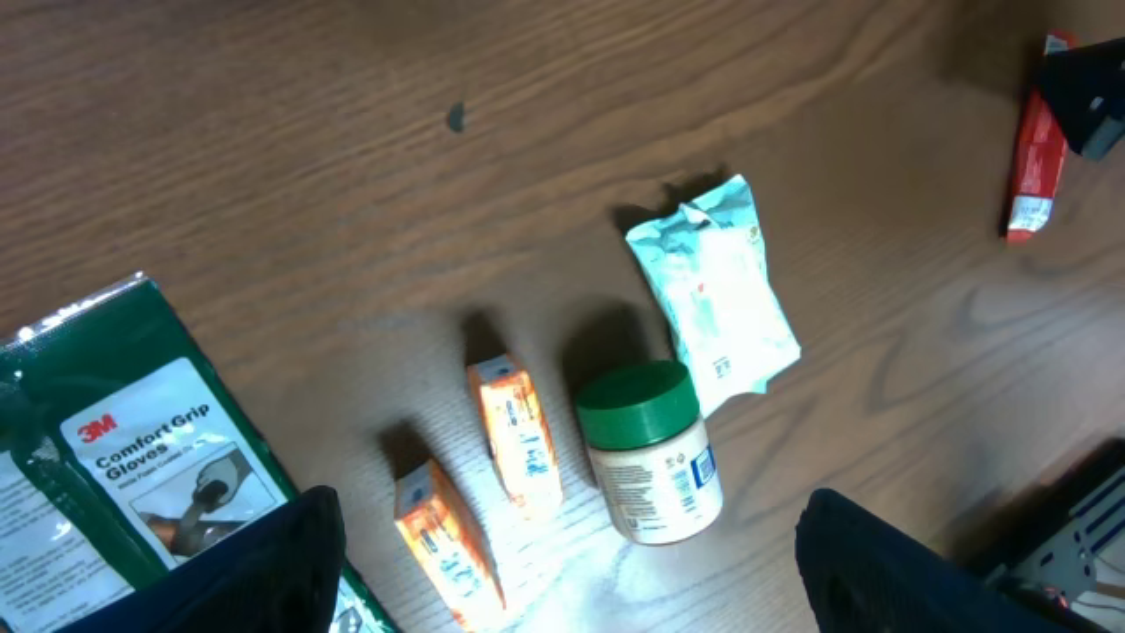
The real-world width of the green-lidded jar is close to 6.2 cm.
Width-wise, the teal pack at 696,247 comes in at 6.6 cm.
End to end, the green-lidded jar spans about 9.6 cm.
